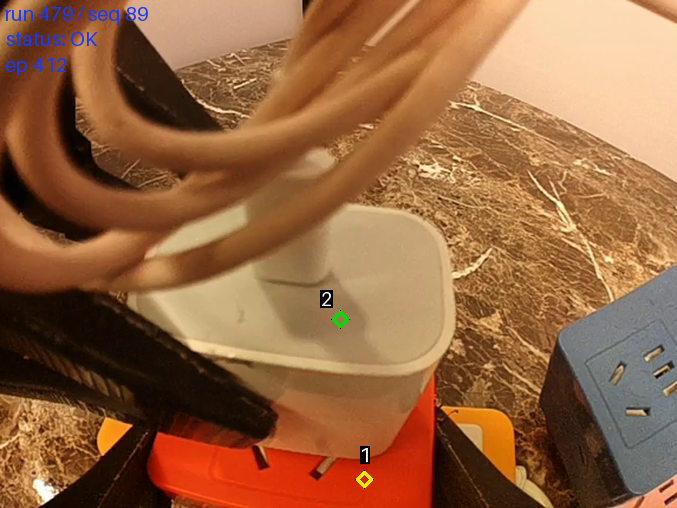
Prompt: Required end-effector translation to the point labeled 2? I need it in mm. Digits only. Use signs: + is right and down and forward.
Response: [+6, -55, -22]

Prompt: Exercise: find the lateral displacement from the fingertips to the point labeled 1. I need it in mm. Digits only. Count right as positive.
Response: +13

